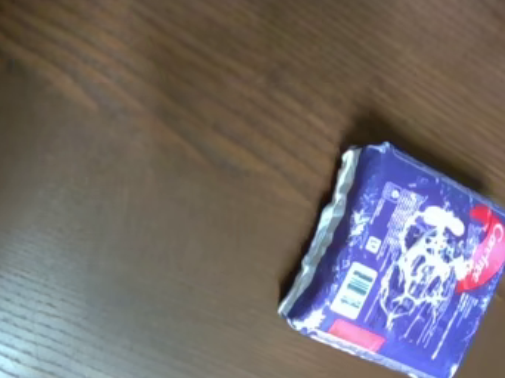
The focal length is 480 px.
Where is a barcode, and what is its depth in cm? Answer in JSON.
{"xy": [353, 293], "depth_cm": 29.6}
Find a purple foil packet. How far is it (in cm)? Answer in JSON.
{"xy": [390, 296], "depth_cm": 30.2}
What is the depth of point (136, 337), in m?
0.33
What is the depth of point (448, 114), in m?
0.36
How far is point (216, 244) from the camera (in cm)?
32.9
